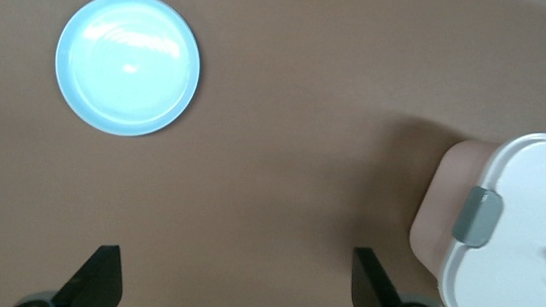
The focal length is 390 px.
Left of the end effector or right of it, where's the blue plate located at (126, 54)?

Left, no doubt.

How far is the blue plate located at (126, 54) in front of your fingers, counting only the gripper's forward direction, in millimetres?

Roughly 370 mm.

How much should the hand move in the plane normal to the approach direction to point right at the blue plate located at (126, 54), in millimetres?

It's 170 mm to the left and 120 mm up.

